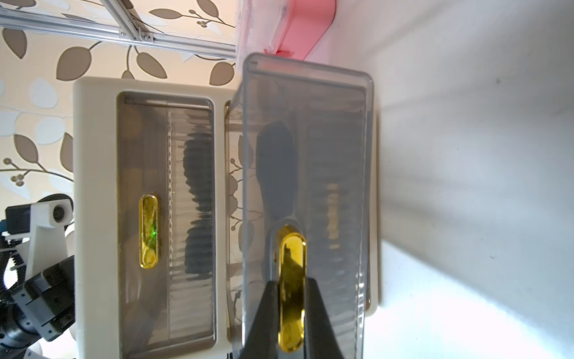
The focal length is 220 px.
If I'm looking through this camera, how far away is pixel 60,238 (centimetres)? Its depth is about 29.4 centimetres.
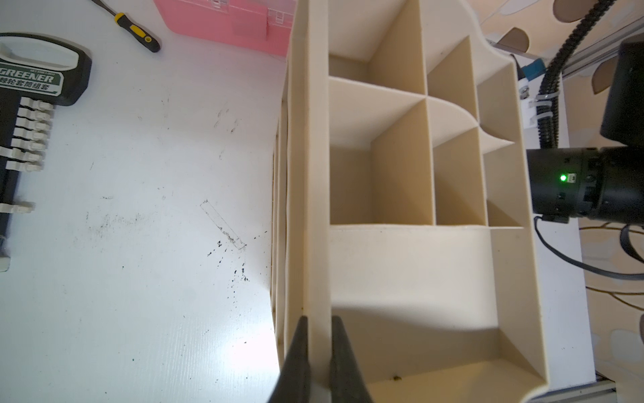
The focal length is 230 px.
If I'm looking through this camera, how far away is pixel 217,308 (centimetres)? Its depth is about 31.8 centimetres.
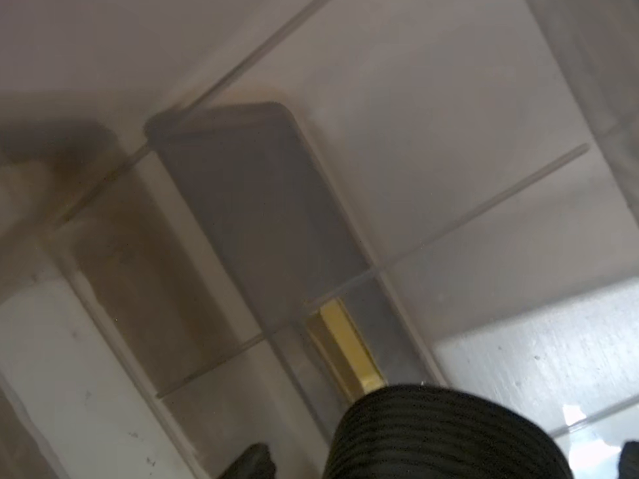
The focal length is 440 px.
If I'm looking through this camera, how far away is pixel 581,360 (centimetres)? Its depth is about 16.4 centimetres.
